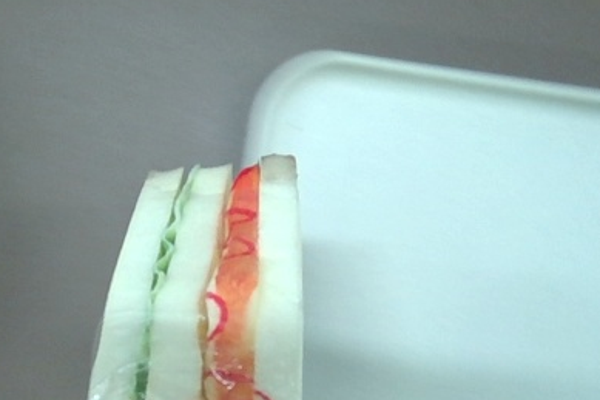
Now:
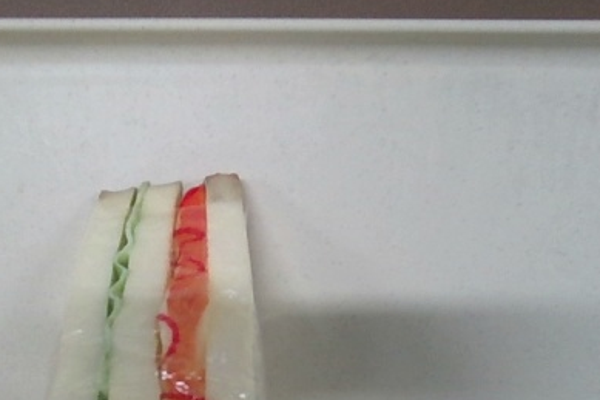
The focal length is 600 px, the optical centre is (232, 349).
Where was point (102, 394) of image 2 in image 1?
moved
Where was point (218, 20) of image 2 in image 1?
[523, 83]
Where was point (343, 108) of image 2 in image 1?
[591, 154]
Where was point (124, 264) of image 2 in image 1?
moved
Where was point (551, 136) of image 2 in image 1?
out of view
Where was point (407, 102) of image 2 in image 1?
out of view
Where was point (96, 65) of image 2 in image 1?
[429, 99]
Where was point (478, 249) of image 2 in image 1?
out of view
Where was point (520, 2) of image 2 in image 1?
out of view
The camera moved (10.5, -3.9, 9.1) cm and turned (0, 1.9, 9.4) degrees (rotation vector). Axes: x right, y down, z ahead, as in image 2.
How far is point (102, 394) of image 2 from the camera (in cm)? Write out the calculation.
Match in image 1: it moved, so can't triangulate
Depth by eye ≈ 13.5 cm
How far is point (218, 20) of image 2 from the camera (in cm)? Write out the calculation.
Match in image 1: (523, 83)
Lens distortion: small
With the camera's turn undone = (523, 83) rotated by (0, -1.9, -9.4) degrees = (453, 45)
Parallax in x = 453 - 218 = 235 px
Pixels from centre = 453 - 232 = 221 px
Depth = (focal length · move right - pixels from centre · move ahead) / parallax = (600 · 10.5 - 221 · 9.1) / 235 = (6300 - 2011.1) / 235 = 4288.9 / 235 = 18.3 cm
